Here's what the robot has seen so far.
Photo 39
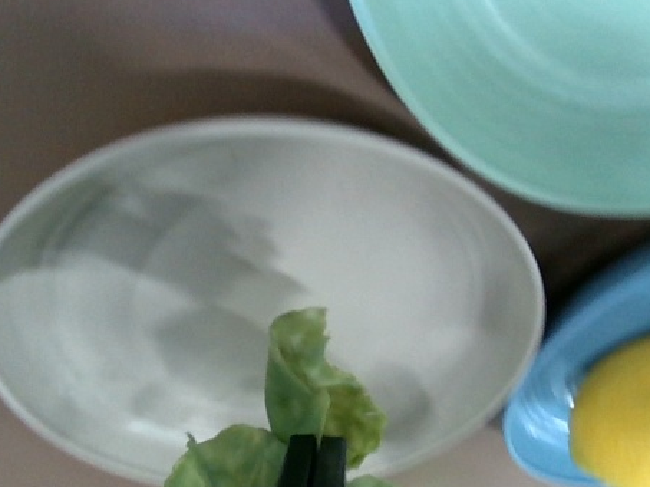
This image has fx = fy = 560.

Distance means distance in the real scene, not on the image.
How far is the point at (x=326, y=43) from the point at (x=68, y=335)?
13.5 centimetres.

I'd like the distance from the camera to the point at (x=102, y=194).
16.5 centimetres.

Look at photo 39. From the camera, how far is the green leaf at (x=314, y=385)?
16.1 centimetres.

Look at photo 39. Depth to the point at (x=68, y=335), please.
20.0 centimetres.

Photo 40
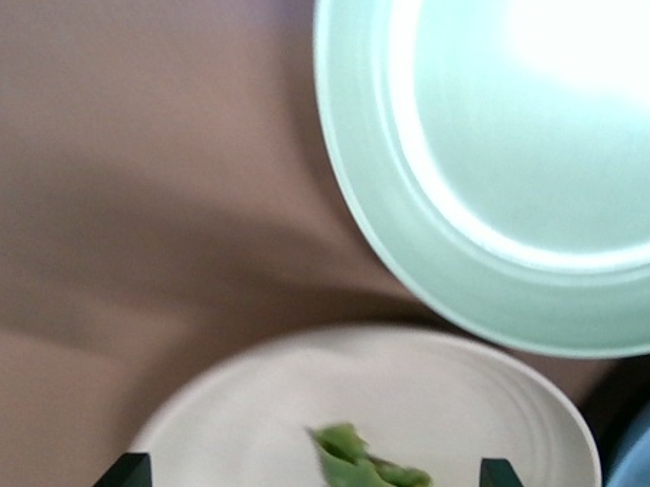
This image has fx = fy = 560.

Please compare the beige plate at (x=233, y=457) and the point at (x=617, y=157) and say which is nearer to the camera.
The point at (x=617, y=157).

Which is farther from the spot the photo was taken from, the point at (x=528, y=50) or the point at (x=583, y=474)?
The point at (x=583, y=474).

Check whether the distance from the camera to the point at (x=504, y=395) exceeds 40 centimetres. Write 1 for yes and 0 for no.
0

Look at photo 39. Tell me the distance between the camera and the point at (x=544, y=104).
15.3 centimetres.

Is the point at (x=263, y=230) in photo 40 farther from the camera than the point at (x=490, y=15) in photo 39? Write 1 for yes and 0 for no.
1

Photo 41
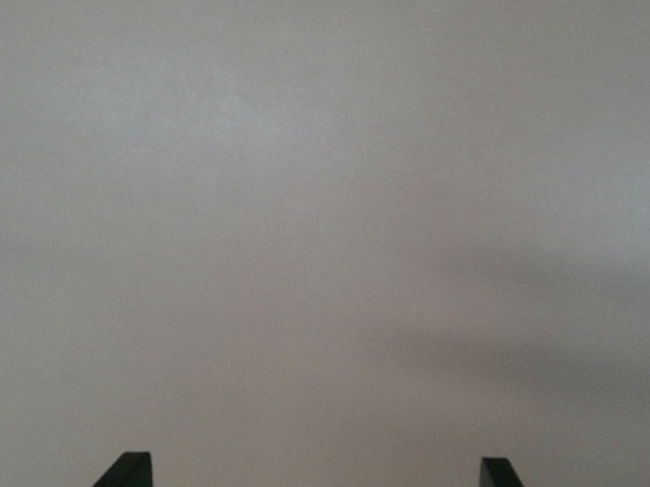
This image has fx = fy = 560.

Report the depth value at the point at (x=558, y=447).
58.1 centimetres.

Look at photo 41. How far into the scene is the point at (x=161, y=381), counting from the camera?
61.8 centimetres.

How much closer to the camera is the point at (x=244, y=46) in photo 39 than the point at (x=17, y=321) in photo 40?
5.6 centimetres.

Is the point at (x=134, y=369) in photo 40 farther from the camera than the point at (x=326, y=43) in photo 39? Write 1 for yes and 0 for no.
1

